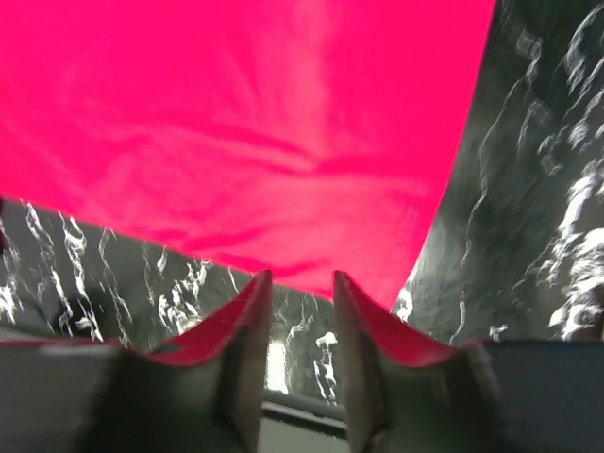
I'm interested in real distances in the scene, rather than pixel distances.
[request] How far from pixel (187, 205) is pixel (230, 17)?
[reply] 15.5 cm.
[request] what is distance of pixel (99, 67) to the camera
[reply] 30.3 cm.
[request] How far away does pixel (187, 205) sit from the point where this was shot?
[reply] 32.8 cm.
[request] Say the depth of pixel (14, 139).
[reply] 35.6 cm.
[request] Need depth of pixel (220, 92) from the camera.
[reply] 28.2 cm.
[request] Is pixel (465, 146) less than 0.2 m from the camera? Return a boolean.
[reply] False
